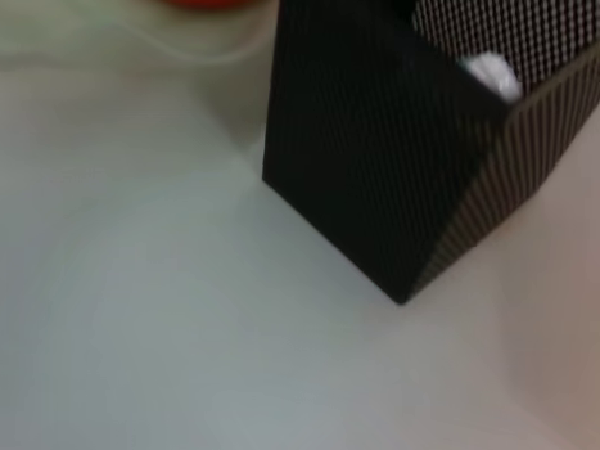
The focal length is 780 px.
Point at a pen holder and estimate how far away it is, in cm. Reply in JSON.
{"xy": [420, 154], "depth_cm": 20.6}
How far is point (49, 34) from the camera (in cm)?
31.4
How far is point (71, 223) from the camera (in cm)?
28.3
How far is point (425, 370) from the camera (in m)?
0.256
